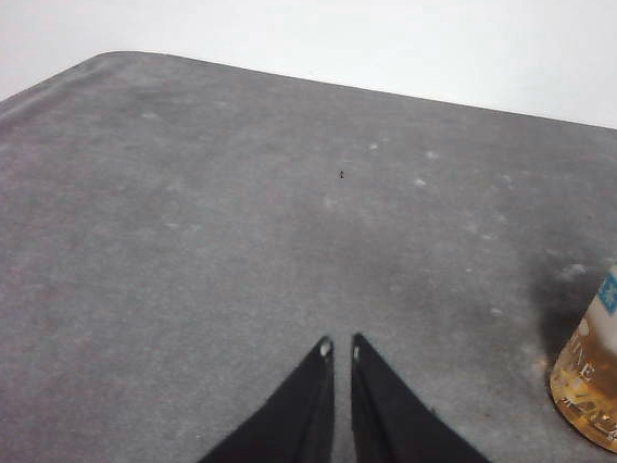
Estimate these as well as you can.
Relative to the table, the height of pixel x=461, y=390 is 0 cm.
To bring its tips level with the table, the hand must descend 13 cm.
